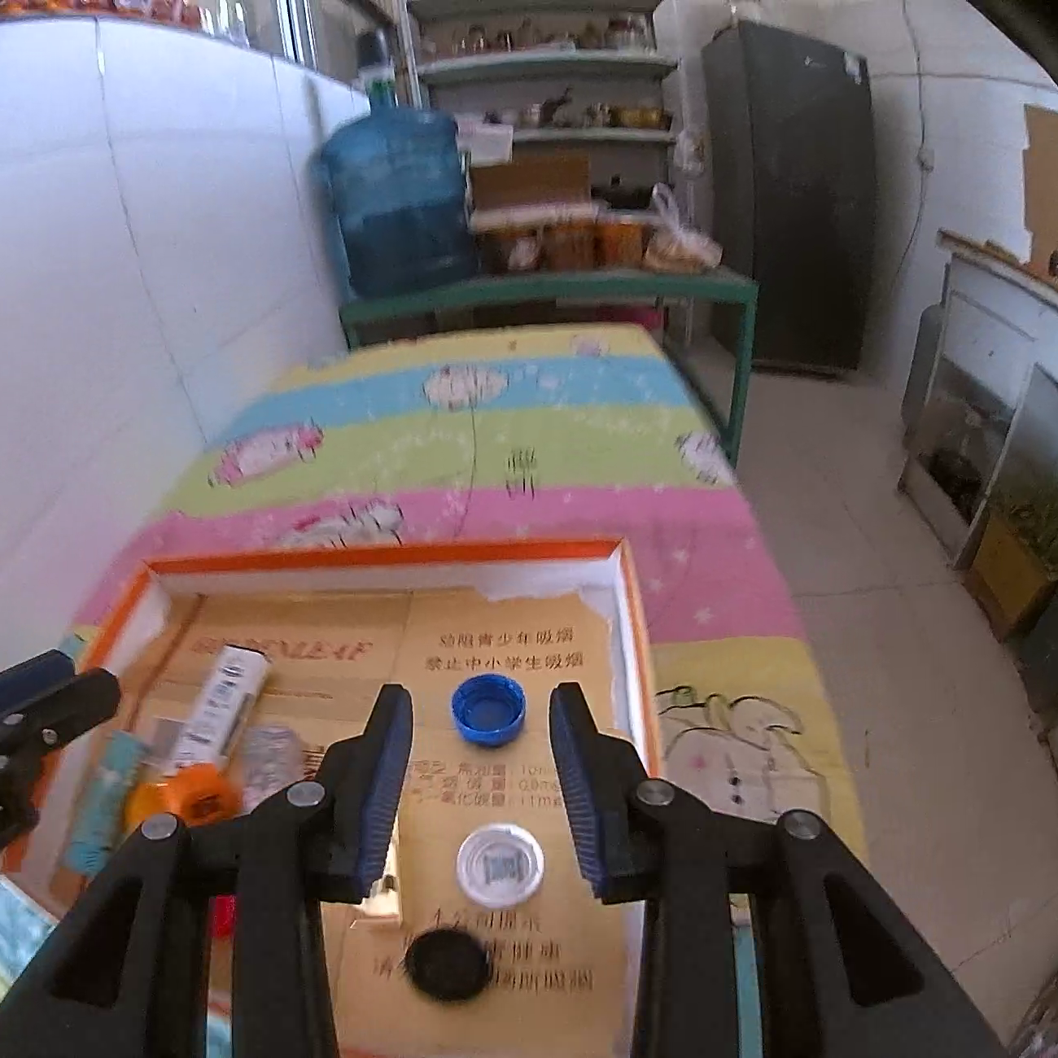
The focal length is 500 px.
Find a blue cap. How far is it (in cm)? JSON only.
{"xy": [487, 703], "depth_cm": 21.0}
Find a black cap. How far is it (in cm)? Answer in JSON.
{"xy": [447, 964], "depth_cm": 12.8}
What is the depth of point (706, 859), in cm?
6.0
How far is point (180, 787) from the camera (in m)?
0.165
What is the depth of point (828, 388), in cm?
154.3
